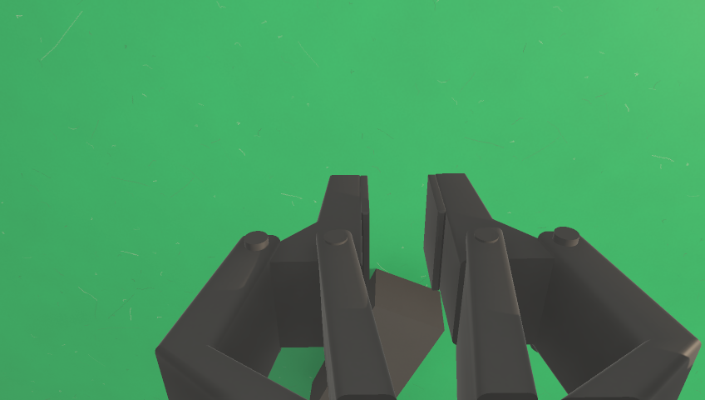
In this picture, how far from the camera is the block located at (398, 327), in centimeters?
22.8cm
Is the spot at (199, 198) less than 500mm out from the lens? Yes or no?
Yes
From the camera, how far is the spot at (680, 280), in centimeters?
23.7cm
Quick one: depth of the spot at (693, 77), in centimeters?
18.9cm
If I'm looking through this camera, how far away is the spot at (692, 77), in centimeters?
18.9cm
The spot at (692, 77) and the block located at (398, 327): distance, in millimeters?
150mm
